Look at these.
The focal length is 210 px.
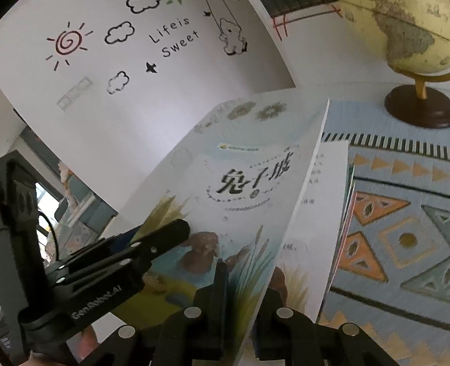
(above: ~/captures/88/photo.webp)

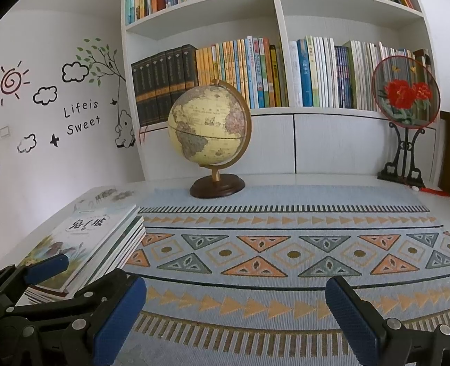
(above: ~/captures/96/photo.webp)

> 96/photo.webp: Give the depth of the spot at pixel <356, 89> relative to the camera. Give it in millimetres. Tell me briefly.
Looks like 505mm.
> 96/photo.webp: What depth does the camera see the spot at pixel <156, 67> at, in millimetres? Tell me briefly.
595mm.
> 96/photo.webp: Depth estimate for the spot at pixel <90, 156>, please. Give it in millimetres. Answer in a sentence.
The spot at pixel <90, 156> sits about 1674mm away.
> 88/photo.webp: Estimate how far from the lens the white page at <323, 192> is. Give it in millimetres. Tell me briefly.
Somewhere near 158mm.
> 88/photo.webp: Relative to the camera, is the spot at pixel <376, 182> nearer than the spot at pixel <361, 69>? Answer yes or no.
yes
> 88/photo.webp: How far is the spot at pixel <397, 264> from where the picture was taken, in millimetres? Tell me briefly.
128mm.
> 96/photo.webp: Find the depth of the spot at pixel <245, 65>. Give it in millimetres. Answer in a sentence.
Its depth is about 570mm.
